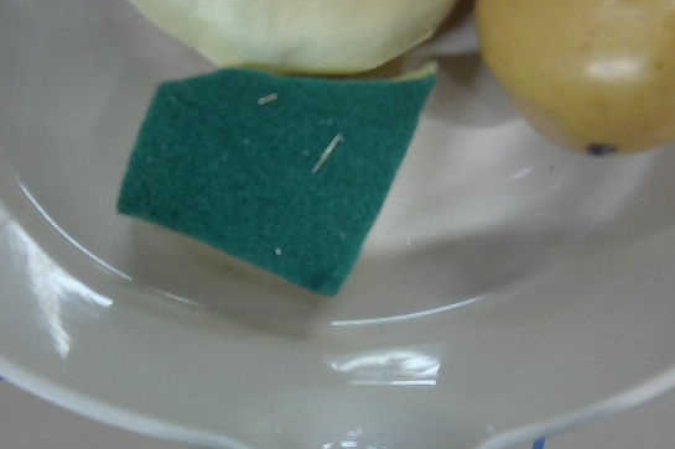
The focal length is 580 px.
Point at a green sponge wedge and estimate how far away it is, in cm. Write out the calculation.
Location: (268, 167)
Edge pixels: (156, 90), (389, 187)
Size in the image = √((389 - 156)² + (187 - 90)²) = 252 px
Physical size ≈ 6.7 cm
Depth = focal length × physical size / size in the image = 580 × 6.7 / 252 = 15.4 cm
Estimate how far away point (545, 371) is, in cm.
15.0
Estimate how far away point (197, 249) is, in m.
0.179
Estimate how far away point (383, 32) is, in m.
0.146
